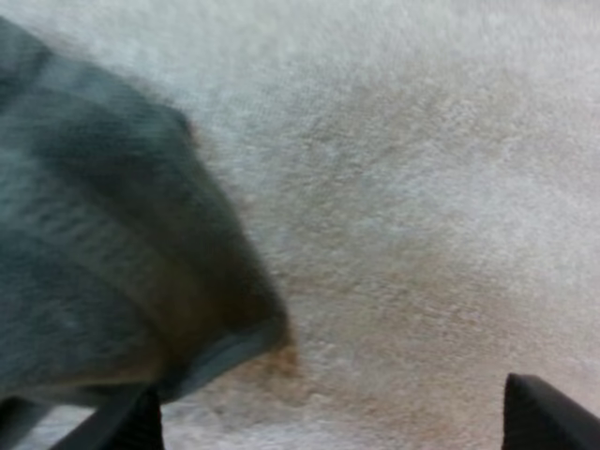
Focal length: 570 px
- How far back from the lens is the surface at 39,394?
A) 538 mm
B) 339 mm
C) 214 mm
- C) 214 mm
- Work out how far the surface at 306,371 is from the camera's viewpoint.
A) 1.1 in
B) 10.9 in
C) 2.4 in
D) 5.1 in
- B) 10.9 in
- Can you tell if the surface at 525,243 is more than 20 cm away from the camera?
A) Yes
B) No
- A) Yes
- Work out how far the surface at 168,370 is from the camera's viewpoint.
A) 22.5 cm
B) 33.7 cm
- A) 22.5 cm
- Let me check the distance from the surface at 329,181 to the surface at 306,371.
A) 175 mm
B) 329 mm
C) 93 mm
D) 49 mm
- C) 93 mm
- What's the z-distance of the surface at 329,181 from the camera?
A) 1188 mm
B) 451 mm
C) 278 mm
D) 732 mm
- C) 278 mm
